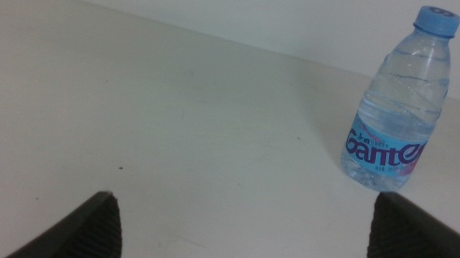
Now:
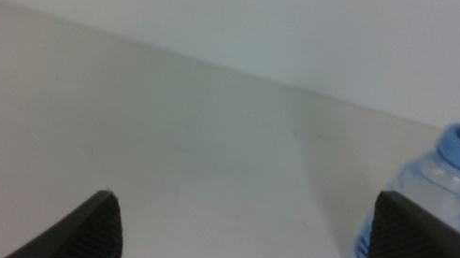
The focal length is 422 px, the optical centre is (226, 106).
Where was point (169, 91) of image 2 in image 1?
[175, 50]
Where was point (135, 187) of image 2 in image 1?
[146, 107]
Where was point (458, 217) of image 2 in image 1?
[433, 86]
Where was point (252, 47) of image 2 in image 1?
[250, 17]
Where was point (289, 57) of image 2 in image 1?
[283, 26]
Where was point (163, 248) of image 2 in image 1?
[173, 147]
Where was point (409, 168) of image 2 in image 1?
[390, 54]
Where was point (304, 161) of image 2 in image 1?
[298, 102]
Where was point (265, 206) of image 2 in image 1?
[264, 127]
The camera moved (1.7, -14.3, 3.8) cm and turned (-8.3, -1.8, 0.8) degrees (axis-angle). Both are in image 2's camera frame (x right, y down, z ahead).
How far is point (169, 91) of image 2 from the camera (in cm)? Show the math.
Match in image 1: (175, 50)
Lens distortion: small
With the camera's turn undone = (175, 50) rotated by (8.3, 1.8, -0.8) degrees = (186, -13)
Shift in y = -13 - 91 = -104 px
Pixels from centre = -13 - 106 = -119 px
Depth = (focal length * move down - pixels from centre * move ahead) / shift = (422 * (-14.3) - (-119) * 3.8) / (-104) = (-6034.6 - (-452.2)) / (-104) = -5582.4 / (-104) = 53.7 cm
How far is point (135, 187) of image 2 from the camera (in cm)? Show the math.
Match in image 1: (146, 107)
Lens distortion: small
With the camera's turn undone = (146, 107) rotated by (8.3, 1.8, -0.8) degrees = (159, 47)
Shift in y = 47 - 187 = -140 px
Pixels from centre = 47 - 106 = -59 px
Depth = (focal length * move down - pixels from centre * move ahead) / shift = (422 * (-14.3) - (-59) * 3.8) / (-140) = (-6034.6 - (-224.2)) / (-140) = -5810.4 / (-140) = 41.5 cm
